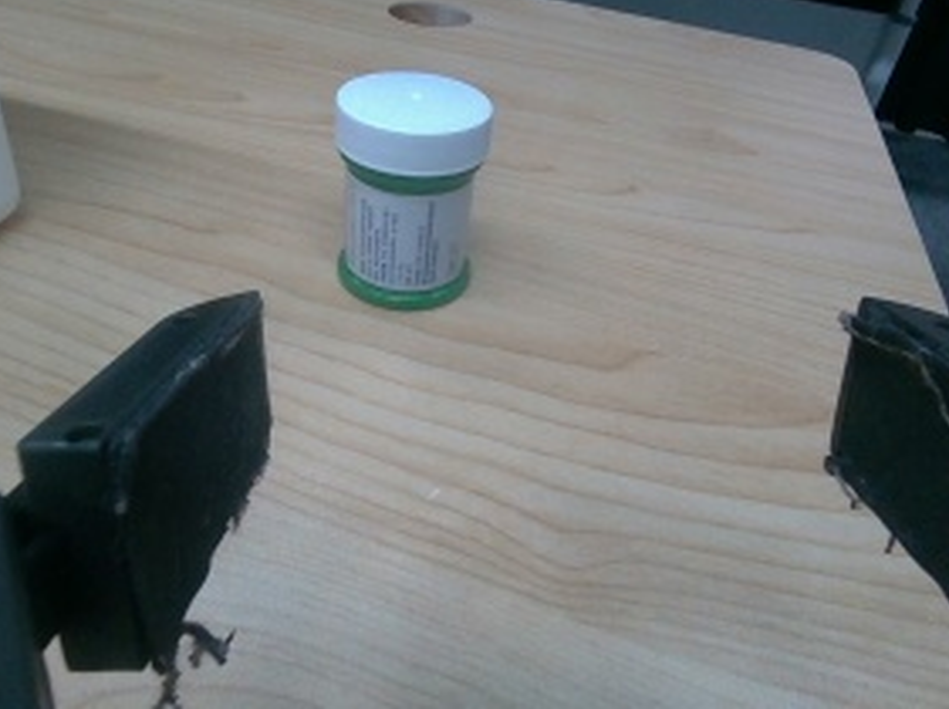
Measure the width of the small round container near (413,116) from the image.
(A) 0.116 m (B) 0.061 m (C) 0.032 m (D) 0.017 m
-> C
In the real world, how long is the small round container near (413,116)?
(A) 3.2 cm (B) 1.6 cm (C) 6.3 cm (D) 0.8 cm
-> C
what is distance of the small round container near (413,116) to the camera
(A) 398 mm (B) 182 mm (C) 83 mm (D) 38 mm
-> B
